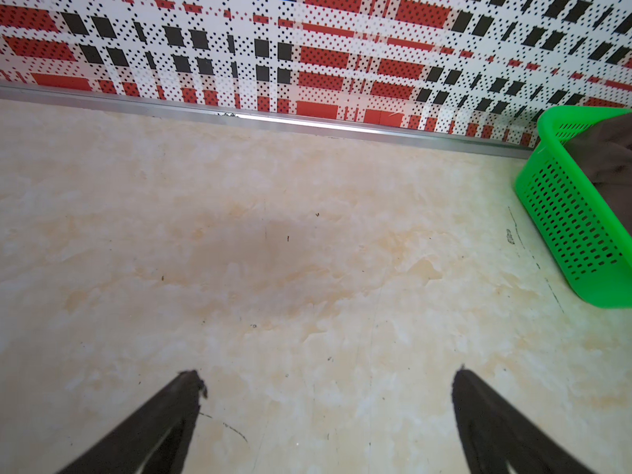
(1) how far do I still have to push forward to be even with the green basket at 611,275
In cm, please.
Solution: 17.2 cm.
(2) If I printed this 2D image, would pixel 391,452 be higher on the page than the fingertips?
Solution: No.
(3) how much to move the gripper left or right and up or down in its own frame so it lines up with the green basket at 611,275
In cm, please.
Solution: Shift 30.7 cm right and 7.7 cm down.
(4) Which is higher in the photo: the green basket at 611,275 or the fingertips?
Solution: In the photo, the green basket at 611,275 appears higher than the fingertips.
